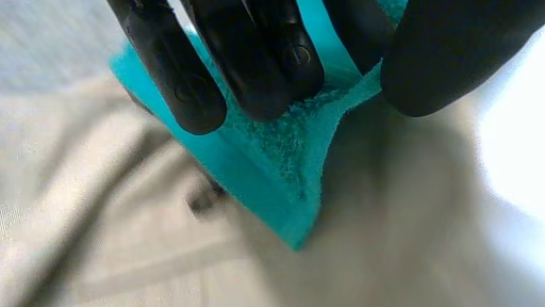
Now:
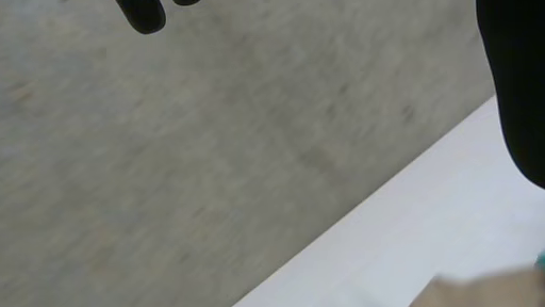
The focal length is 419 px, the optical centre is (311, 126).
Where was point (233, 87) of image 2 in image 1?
out of view
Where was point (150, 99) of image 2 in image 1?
out of view
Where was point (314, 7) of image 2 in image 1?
out of view
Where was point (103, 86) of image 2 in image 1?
out of view
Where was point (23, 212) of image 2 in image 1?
out of view
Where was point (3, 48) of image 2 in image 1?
out of view
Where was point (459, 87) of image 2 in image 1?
out of view
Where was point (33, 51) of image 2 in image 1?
out of view
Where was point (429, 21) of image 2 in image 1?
out of view
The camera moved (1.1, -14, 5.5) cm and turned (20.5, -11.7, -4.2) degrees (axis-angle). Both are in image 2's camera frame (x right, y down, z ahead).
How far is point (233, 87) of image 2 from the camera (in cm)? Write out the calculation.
Match in image 1: out of view, so can't triangulate
Estimated depth ≈ 62.8 cm
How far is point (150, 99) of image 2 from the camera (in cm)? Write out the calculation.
Match in image 1: out of view, so can't triangulate
Estimated depth ≈ 59.1 cm
